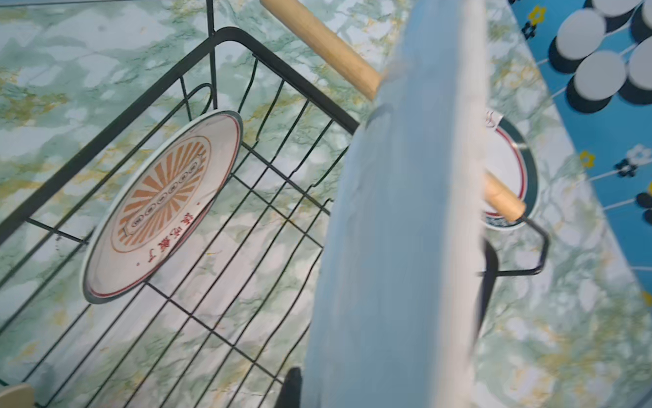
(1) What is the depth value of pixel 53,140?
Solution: Around 0.336 meters.
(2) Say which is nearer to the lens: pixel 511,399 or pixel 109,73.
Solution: Pixel 109,73.
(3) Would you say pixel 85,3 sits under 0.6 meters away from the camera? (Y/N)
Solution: Y.
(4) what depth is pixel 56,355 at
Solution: Around 0.300 meters.
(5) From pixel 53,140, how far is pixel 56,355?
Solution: Around 0.200 meters.
